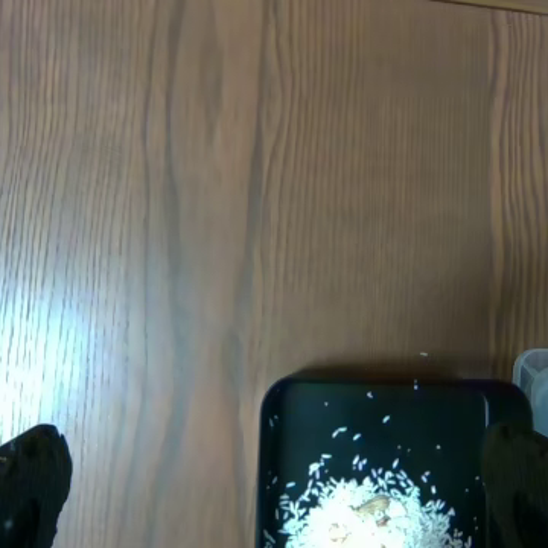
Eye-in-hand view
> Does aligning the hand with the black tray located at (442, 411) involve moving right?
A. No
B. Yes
B.
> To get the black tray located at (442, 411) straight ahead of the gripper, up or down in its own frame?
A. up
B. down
B.
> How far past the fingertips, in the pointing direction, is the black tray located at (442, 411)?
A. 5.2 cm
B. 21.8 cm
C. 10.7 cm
B.
